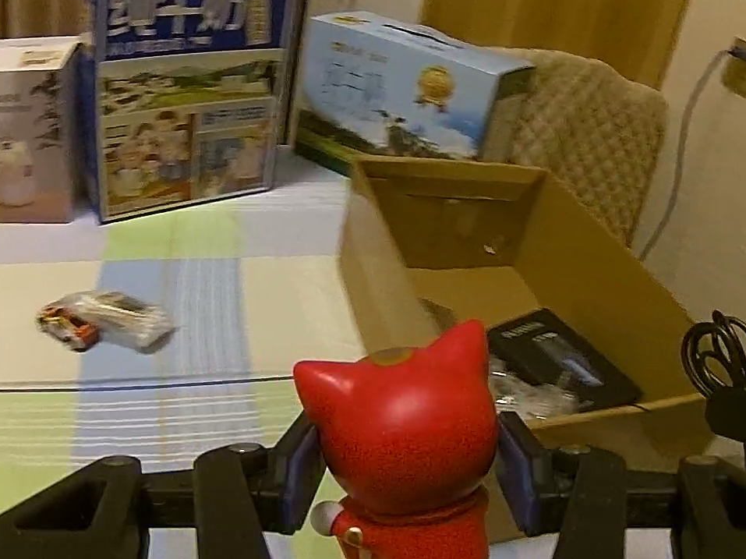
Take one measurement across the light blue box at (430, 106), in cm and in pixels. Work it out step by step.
True span ≈ 29.0 cm
Edges: (303, 81), (517, 124)
Span in pixels = √((517 − 303)² + (124 − 81)²) = 218 px
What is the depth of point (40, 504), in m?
0.072
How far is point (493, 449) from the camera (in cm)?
13.2
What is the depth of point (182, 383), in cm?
43.7
